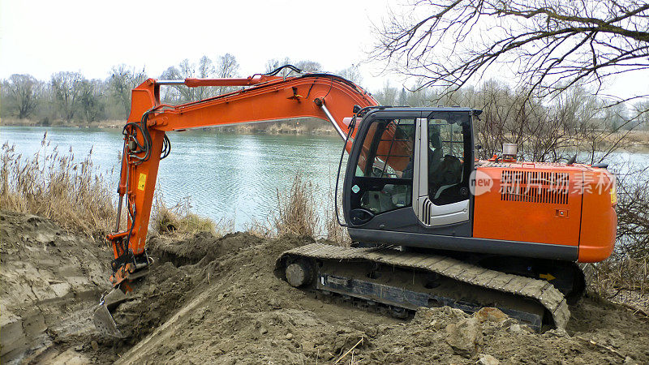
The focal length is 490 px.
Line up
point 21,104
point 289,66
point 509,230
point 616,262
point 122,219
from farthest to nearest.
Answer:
point 21,104 → point 122,219 → point 616,262 → point 289,66 → point 509,230

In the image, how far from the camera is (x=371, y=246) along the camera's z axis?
17.9 ft

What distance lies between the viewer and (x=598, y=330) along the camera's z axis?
4109mm

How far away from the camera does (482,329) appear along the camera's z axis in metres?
3.35

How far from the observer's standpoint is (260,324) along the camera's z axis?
397 centimetres

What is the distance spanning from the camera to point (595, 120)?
700 centimetres

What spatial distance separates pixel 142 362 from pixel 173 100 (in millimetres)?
8778

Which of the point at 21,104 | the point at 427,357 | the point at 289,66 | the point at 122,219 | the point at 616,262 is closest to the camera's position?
the point at 427,357

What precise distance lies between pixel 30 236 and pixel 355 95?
191 inches

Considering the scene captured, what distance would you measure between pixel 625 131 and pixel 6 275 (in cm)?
804

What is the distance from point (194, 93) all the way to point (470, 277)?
7.10 metres

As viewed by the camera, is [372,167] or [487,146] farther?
[487,146]

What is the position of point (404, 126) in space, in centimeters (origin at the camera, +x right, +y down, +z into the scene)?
(72, -50, 443)

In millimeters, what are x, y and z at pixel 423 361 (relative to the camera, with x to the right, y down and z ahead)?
(623, 1121, 3100)

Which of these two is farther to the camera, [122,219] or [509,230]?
[122,219]

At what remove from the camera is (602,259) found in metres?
4.01

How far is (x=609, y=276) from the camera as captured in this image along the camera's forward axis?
627cm

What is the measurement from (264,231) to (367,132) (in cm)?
485

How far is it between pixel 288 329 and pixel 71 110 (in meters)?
30.2

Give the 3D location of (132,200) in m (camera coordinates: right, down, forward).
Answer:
(-2.23, 0.21, 5.73)

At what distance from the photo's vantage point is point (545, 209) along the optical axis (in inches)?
161

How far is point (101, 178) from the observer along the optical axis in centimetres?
982

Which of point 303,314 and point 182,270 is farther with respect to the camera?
point 182,270
